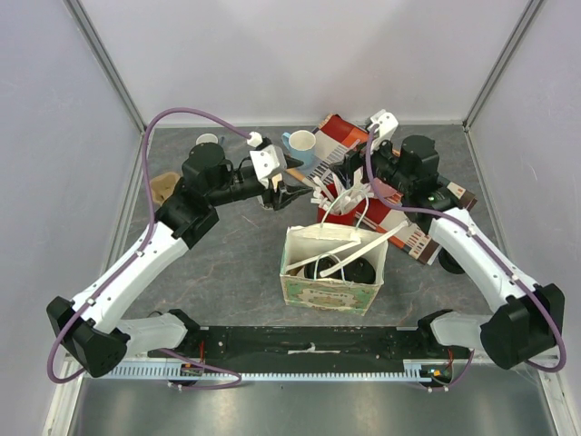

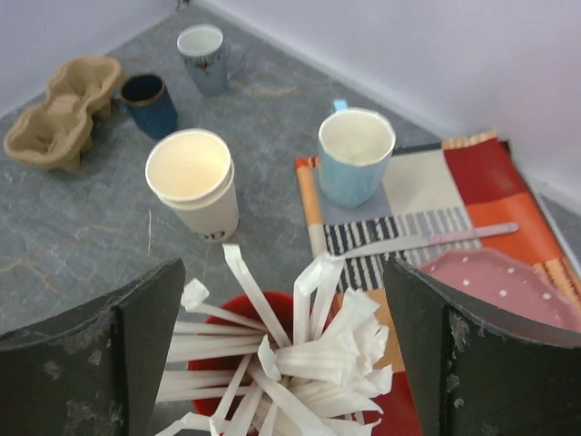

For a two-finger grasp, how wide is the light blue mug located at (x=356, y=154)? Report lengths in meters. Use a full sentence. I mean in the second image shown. Edge to edge, the light blue mug located at (x=356, y=154) spans 0.08 m.
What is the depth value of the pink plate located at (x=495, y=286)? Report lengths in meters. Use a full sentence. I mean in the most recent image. Along the camera's viewing axis, the pink plate located at (x=495, y=286) is 0.41 m out.
